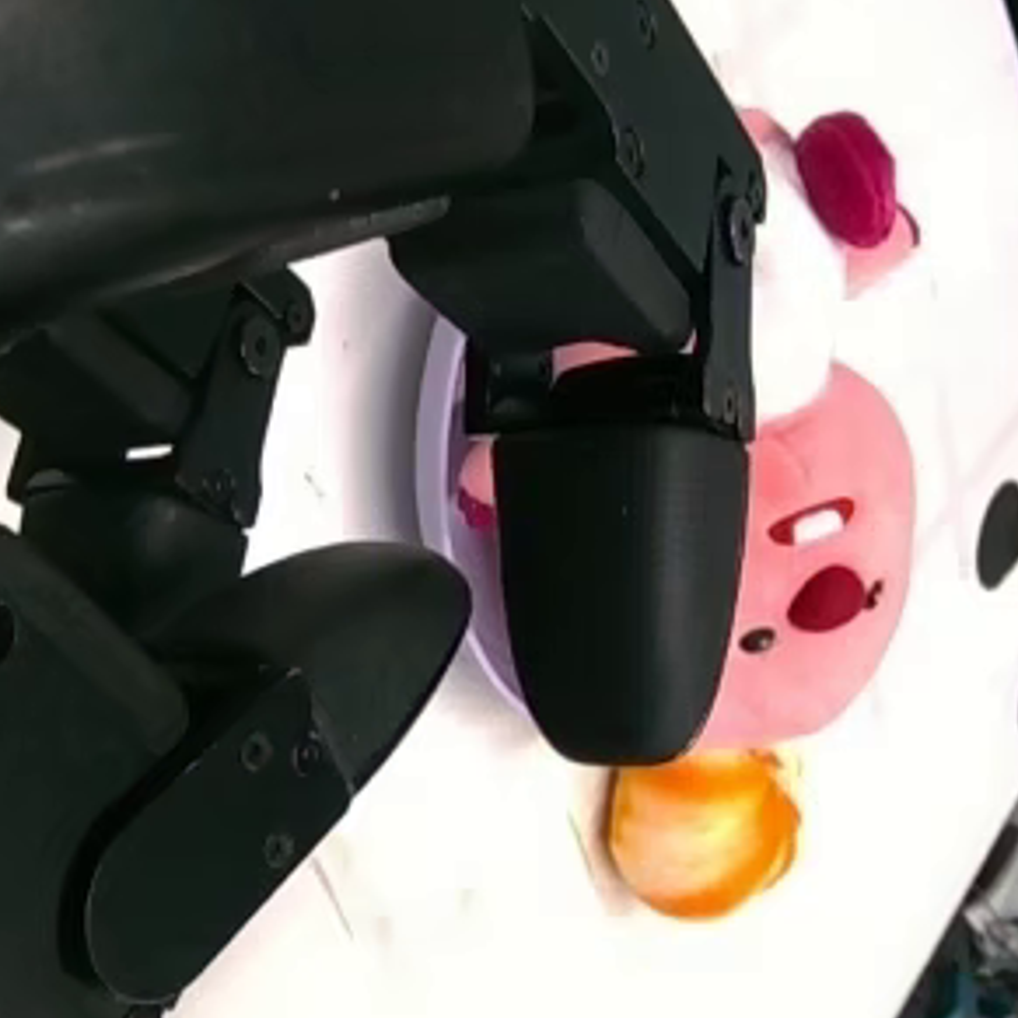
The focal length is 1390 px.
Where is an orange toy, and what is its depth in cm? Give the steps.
Position in the image: (697, 830)
Opposite edges: (599, 836), (799, 836)
Apparent size = 799 - 599 = 200 px
Actual size ≈ 7.5 cm
Distance = focal length * actual size / apparent size = 1390 * 7.5 / 200 = 52.1 cm
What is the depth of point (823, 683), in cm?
38.3
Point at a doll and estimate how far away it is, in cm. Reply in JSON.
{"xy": [820, 529], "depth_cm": 35.7}
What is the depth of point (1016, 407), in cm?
71.1
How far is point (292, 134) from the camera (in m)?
0.072
